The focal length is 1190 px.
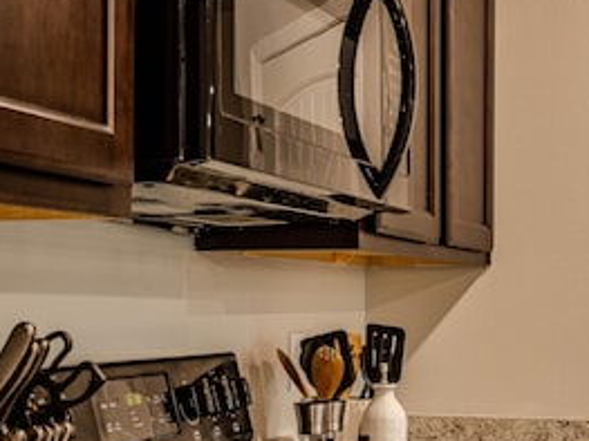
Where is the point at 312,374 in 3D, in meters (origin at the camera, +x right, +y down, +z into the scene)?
(0.03, 0.28, 2.14)

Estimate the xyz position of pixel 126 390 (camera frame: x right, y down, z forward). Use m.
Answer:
(-0.24, 0.24, 1.69)

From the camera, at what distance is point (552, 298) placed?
271 cm

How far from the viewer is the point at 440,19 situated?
2.35 m

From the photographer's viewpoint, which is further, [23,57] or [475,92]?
[475,92]

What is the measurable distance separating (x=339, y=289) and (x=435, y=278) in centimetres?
24

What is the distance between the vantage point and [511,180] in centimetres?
276

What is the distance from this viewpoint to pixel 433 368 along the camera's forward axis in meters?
2.80

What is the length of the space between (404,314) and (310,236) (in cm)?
92

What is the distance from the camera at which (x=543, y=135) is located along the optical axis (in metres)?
2.74

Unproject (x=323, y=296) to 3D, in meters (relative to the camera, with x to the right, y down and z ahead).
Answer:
(0.07, 0.17, 2.66)

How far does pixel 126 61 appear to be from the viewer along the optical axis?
1.24 meters

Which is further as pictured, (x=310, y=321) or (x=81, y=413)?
(x=310, y=321)

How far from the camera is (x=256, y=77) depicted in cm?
139

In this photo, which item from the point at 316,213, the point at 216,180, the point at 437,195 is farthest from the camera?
the point at 437,195

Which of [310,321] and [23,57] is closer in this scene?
[23,57]

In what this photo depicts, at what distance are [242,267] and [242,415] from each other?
1.15 ft

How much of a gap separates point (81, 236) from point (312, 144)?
41cm

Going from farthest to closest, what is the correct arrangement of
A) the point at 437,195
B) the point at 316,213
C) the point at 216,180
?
the point at 437,195 → the point at 316,213 → the point at 216,180

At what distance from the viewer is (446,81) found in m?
2.36

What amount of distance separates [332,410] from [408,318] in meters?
0.76

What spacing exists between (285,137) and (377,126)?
1.11ft

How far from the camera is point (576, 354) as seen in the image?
8.77 ft
